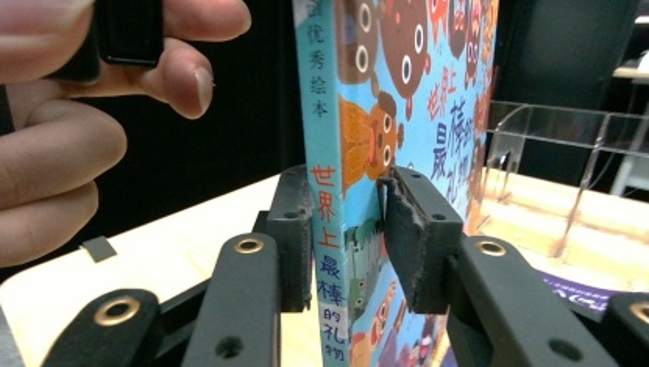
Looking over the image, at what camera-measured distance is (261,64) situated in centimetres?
126.1

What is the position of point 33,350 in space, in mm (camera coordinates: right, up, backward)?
(-204, -117, -235)

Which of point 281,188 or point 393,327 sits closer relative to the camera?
point 281,188

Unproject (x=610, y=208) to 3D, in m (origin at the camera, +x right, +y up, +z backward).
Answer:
(0.369, -0.032, -0.437)

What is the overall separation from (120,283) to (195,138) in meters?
0.914

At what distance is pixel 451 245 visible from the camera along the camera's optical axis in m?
0.075

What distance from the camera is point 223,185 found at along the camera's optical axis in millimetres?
1266

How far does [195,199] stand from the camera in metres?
1.193

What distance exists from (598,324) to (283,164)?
1420 mm

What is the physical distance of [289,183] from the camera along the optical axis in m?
0.092

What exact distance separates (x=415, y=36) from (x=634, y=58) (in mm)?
1801

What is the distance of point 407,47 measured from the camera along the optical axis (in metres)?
0.109

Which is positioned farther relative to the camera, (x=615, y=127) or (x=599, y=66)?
(x=599, y=66)

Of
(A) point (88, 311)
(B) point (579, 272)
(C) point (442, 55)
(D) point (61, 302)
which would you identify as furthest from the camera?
(B) point (579, 272)

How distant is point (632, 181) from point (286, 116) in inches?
60.33

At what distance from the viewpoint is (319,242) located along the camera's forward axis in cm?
8.7

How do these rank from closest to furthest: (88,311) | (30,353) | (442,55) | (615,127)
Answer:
1. (88,311)
2. (442,55)
3. (30,353)
4. (615,127)

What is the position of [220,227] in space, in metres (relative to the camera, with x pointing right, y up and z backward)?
(-0.120, -0.051, -0.392)

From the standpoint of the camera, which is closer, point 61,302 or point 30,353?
point 30,353

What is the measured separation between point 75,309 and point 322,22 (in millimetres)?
313

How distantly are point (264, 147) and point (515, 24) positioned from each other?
4.731ft

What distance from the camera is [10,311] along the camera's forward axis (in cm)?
26.8

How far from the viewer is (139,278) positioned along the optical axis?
0.306m
